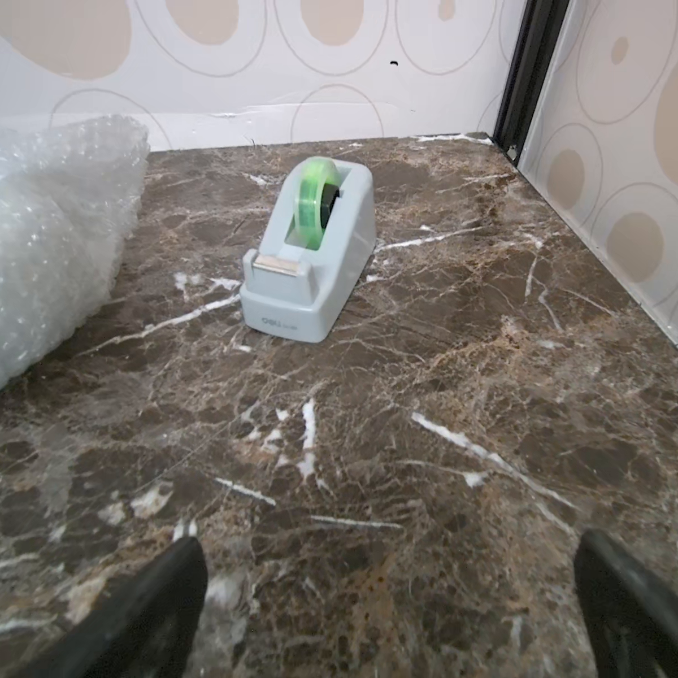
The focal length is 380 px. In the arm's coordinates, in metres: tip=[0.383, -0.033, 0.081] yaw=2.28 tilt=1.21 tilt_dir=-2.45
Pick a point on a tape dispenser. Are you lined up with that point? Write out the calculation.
Tape dispenser: at (307, 246)
Spot straight below the gripper: (381, 610)
Offset right in the image ~ -0.050 m
Offset up in the image ~ 0.163 m
Image right, in the arm's axes = (cos(yaw), sin(yaw)) = (cos(2.28), sin(2.28)) = (-0.651, 0.759)
Image up, in the arm's axes = (-sin(yaw), cos(yaw)) = (-0.759, -0.651)
Move = offset right * image right + offset up * image up = -0.050 * (-0.651, 0.759) + 0.163 * (-0.759, -0.651) = (-0.091, -0.144) m
New position = tip + move = (0.383, -0.033) + (-0.091, -0.144) = (0.292, -0.177) m
Length of the move = sqrt((-0.091)**2 + (-0.144)**2) = 0.170 m
Lined up (within 0.02 m)? 0.170 >= 0.02, so no
